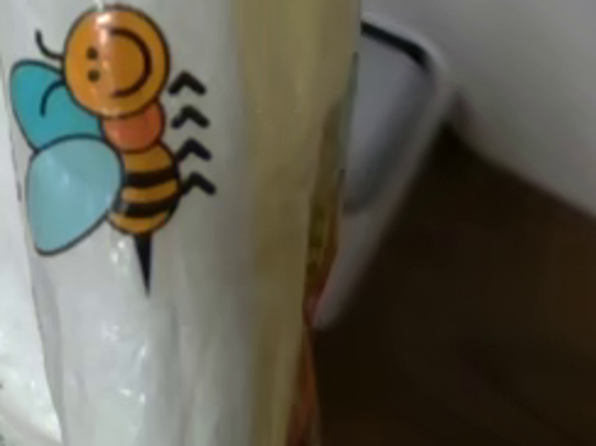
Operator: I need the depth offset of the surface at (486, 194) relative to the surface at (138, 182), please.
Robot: 38.4 cm
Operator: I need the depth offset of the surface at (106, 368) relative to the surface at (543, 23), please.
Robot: -32.5 cm
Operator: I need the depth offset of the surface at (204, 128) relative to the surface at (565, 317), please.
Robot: -35.1 cm
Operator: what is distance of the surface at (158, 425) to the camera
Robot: 6.2 cm
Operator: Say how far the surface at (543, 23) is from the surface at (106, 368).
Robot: 36.2 cm
